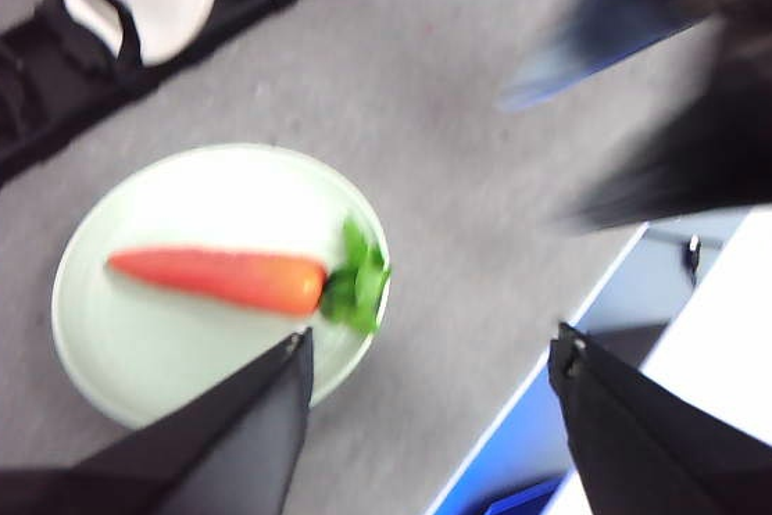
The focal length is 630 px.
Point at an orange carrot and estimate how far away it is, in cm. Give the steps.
Position in the image: (283, 283)
Endpoints: (123, 251), (323, 291)
Apparent size = sqrt((323 - 123)^2 + (291 - 251)^2) = 204 px
Real size: about 12.9 cm
Distance from the camera = focal length * real size / apparent size = 630 * 12.9 / 204 = 39.8 cm
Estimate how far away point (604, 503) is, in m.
0.10
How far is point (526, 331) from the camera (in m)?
0.42
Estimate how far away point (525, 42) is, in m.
0.56
